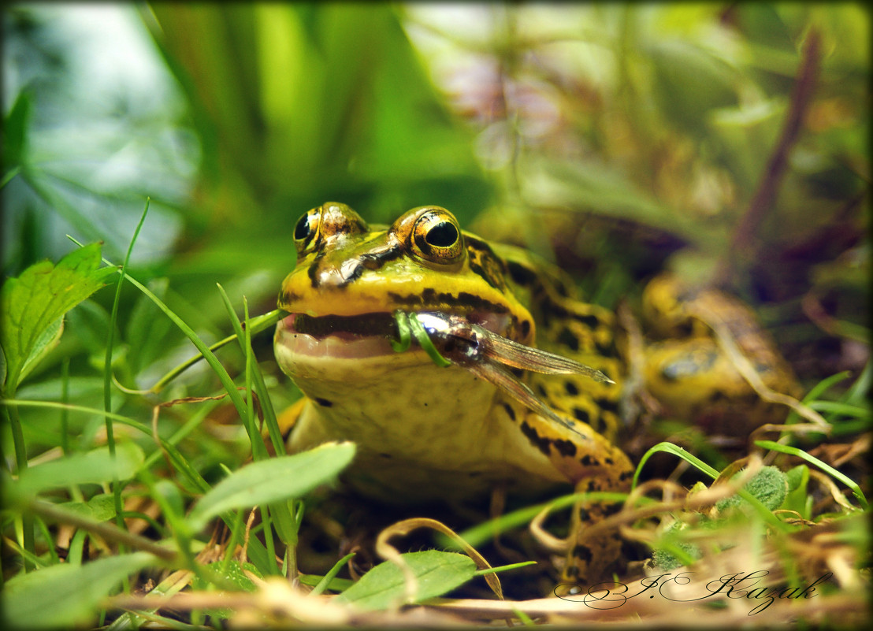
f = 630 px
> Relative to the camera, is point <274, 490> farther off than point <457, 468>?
No
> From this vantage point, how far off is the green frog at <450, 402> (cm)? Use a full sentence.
From where the picture was taken, the green frog at <450, 402> is about 8 centimetres away.
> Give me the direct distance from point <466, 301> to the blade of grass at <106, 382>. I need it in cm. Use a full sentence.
Measured in 3D, the distance from point <466, 301> to the blade of grass at <106, 382> is 4 centimetres.
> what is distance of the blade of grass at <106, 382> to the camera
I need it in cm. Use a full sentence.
The range from the camera to the blade of grass at <106, 382> is 7 centimetres.
